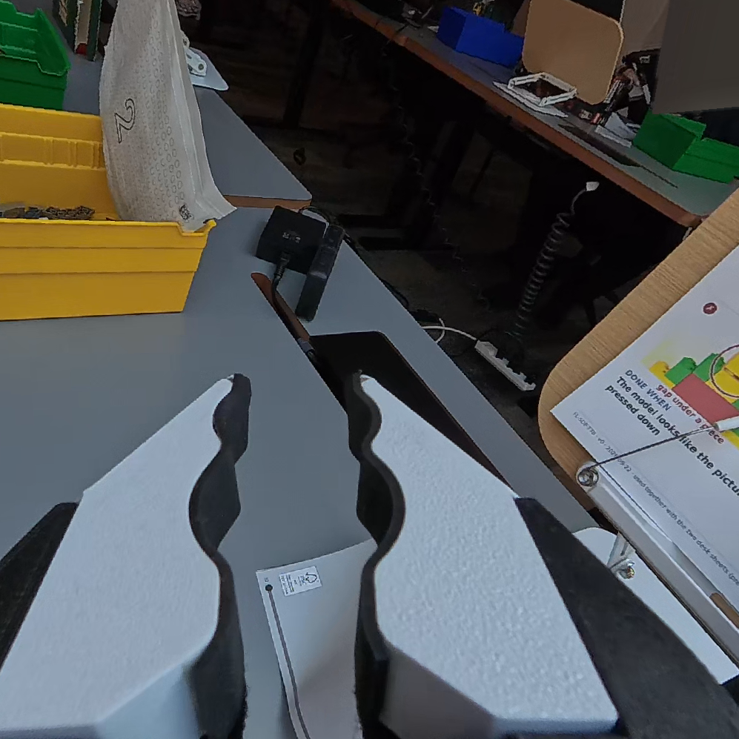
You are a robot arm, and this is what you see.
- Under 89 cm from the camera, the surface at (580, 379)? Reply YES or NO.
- YES
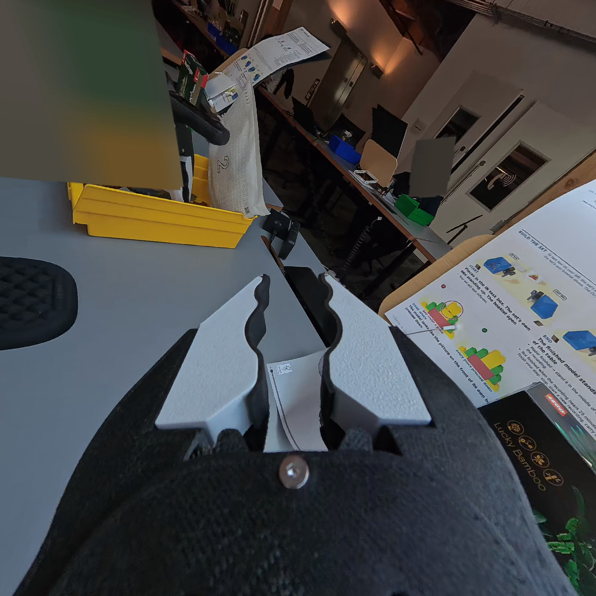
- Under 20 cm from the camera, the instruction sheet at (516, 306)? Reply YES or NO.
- NO
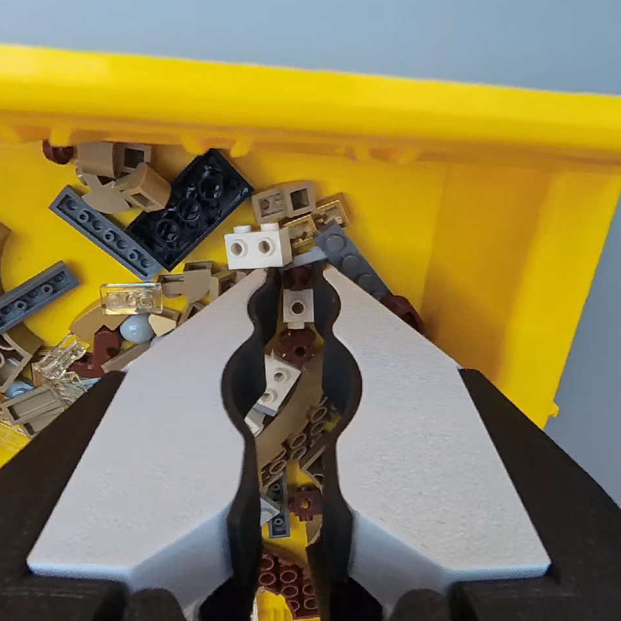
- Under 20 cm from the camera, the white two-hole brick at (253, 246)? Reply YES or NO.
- YES
